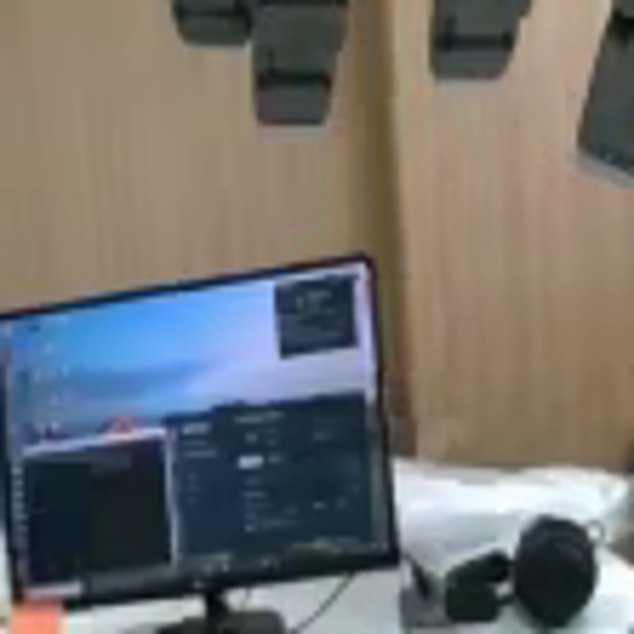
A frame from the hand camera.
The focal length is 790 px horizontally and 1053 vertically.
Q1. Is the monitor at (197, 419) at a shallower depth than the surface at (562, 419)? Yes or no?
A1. Yes

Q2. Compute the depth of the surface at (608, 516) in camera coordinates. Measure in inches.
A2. ~45.8 inches

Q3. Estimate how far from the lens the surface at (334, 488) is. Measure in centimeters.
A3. ~104.6 centimeters

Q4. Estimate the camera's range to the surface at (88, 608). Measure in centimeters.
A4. ~105.1 centimeters

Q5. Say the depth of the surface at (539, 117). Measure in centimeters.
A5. ~259.4 centimeters

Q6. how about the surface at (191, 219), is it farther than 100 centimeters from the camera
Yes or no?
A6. Yes

